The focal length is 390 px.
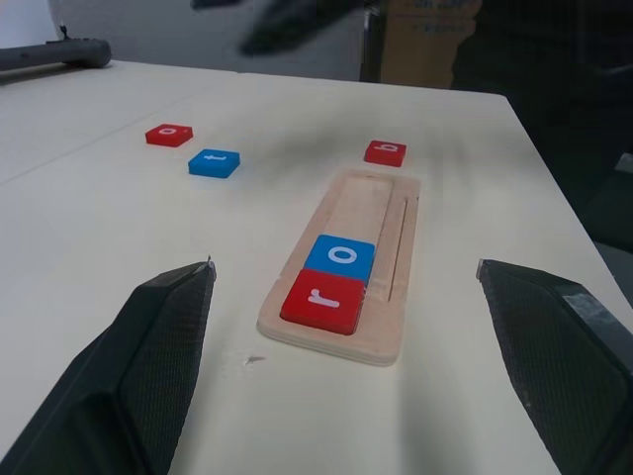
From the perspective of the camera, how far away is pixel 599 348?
61 millimetres

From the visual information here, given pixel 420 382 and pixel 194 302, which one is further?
pixel 420 382

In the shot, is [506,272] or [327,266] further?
[327,266]

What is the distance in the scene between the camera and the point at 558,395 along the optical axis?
71 mm

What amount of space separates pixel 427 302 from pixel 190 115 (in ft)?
1.116

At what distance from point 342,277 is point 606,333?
12.2 centimetres

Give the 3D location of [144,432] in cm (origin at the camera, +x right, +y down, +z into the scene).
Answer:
(-2.8, 3.1, 6.3)

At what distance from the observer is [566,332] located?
68 millimetres

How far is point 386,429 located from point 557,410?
2.95 inches

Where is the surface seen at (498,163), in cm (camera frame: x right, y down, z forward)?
(16.2, -6.8, 35.1)

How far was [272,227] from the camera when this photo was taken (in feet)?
0.796

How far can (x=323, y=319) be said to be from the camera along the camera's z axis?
0.158 meters

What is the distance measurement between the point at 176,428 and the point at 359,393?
0.086 m

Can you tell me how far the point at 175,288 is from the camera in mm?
79

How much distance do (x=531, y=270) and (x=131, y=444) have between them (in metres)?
0.088

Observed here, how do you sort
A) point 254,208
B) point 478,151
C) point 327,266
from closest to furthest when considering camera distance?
1. point 327,266
2. point 254,208
3. point 478,151

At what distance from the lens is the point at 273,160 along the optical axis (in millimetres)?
330

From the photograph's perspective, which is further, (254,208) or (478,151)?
(478,151)

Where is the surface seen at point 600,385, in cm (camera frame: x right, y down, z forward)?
(4.5, 2.3, 6.2)

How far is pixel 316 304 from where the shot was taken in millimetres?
165

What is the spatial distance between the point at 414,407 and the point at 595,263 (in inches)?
6.43

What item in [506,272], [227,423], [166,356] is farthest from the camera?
[227,423]

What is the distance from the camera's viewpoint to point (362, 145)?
36.9 cm
